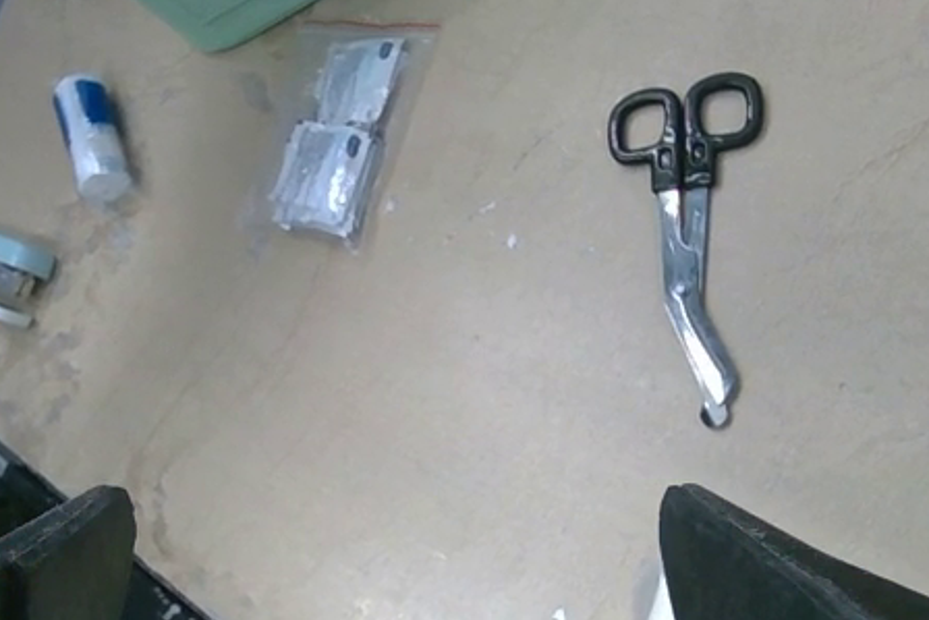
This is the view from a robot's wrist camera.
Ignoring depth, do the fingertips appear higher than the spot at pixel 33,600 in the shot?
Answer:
Yes.
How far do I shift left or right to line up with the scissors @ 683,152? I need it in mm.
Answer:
116 mm to the right.
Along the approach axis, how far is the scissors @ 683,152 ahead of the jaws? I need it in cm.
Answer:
Around 23.1 cm.
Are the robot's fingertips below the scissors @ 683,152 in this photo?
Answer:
Yes.
